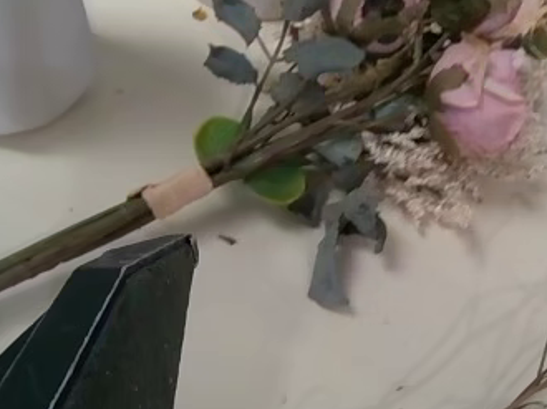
Along the viewing direction, how far away is the surface at (337,76)? No need to be exact.
Answer:
26 cm
From the camera, how far is the pink rose bouquet at (435,78)? No need to be exact.
Answer:
26 cm
For this image, determine the depth of the surface at (360,201). No need to be exact.
Answer:
27 cm
